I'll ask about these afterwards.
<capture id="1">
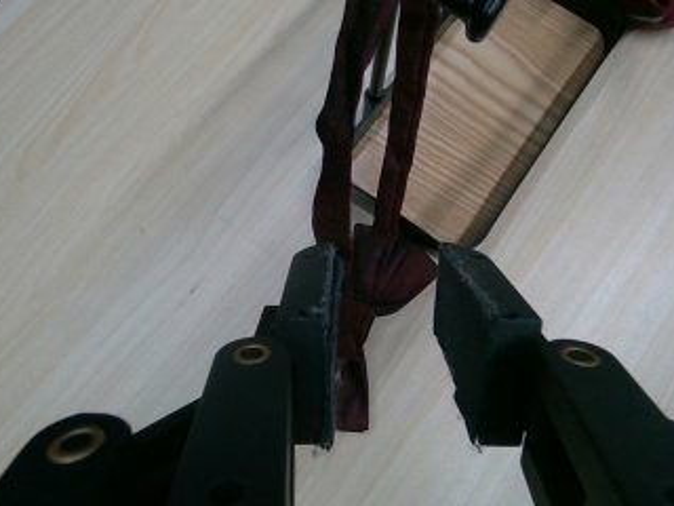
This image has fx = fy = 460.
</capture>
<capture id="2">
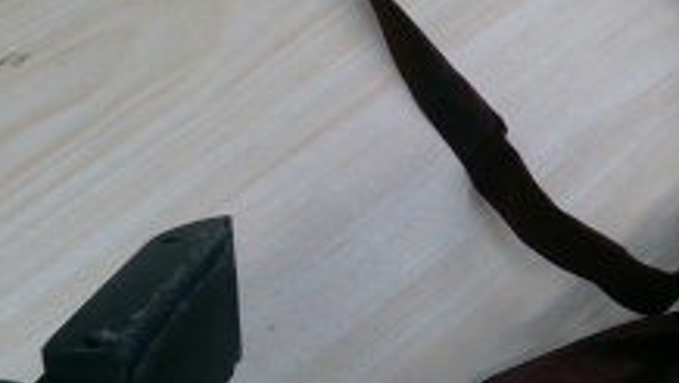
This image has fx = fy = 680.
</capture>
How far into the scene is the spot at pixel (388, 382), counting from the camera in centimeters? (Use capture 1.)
26.7 cm
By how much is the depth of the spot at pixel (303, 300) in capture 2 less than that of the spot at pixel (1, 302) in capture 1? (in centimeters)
13.2 cm
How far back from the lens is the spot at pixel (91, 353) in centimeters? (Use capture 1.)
27.7 cm
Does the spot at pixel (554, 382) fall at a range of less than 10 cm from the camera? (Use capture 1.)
yes
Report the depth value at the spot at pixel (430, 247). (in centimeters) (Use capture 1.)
27.0 cm
